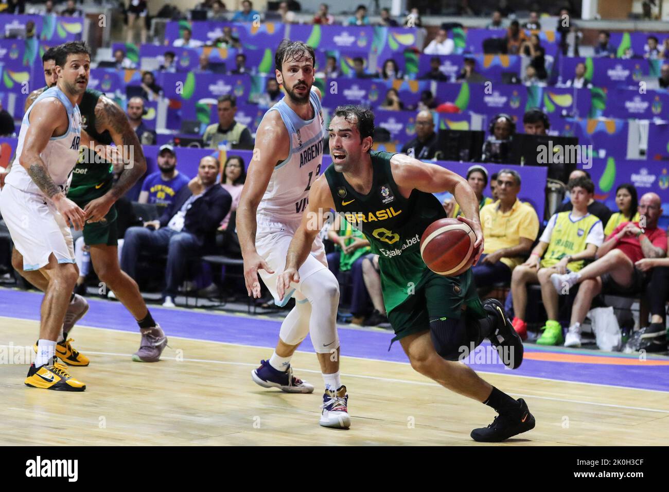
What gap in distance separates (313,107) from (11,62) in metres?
15.4

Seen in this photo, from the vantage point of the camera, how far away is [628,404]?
18.8ft

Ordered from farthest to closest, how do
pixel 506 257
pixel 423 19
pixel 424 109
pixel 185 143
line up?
pixel 423 19
pixel 424 109
pixel 185 143
pixel 506 257

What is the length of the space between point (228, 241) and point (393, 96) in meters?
6.18

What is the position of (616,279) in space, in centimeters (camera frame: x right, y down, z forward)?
(254, 30, 849)

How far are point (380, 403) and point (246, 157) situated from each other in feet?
17.8

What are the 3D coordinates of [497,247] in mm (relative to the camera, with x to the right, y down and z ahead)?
(1567, 17, 9039)

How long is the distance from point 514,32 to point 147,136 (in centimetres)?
895

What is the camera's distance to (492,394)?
4.58m

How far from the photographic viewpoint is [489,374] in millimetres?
6723

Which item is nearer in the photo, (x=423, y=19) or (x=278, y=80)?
(x=278, y=80)

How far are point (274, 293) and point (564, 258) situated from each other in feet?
13.8

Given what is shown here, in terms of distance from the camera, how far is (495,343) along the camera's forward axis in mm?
4730

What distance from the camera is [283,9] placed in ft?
69.8

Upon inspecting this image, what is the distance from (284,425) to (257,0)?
2031cm

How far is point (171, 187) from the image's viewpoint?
10711 millimetres

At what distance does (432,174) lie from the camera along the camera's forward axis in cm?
454

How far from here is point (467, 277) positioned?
471 centimetres

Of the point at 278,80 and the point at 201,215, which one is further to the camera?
the point at 201,215

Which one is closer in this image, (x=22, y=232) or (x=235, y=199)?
(x=22, y=232)

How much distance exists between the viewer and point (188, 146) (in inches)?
451

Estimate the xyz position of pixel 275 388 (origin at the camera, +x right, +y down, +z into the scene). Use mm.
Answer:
(-380, 909, 6023)

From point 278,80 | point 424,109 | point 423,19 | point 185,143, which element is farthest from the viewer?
point 423,19
